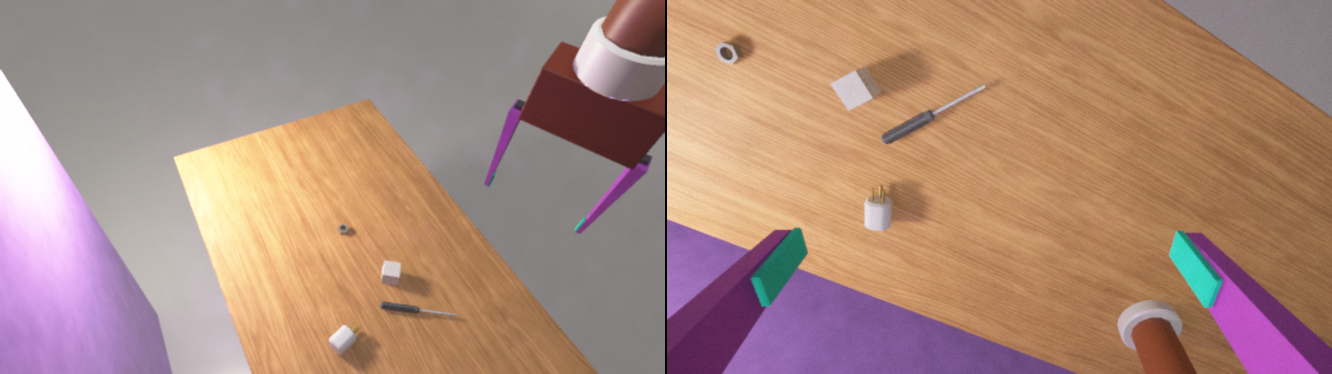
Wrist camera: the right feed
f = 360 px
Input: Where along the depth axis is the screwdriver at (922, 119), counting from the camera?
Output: Roughly 39.4cm
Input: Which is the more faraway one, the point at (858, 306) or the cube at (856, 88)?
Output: The point at (858, 306)
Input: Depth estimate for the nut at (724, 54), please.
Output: Roughly 37.1cm
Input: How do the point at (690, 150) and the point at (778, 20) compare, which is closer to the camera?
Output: The point at (778, 20)
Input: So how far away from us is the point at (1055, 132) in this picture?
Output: Roughly 41.4cm
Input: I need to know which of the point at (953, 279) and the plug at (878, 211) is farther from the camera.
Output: The point at (953, 279)
